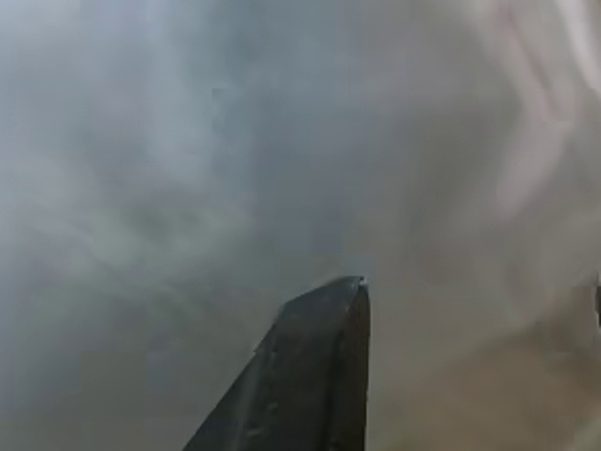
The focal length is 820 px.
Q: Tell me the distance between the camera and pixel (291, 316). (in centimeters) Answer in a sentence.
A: Pixel (291, 316) appears at a camera distance of 8 cm.
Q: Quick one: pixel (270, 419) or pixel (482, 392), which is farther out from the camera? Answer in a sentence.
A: Depth comparison of pixel (482, 392) and pixel (270, 419): the farther is pixel (482, 392).
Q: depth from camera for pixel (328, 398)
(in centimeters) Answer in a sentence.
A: The depth at pixel (328, 398) is 7 cm.
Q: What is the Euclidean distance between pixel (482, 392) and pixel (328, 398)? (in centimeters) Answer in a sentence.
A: The segment joining pixel (482, 392) and pixel (328, 398) has a length of 10 cm.
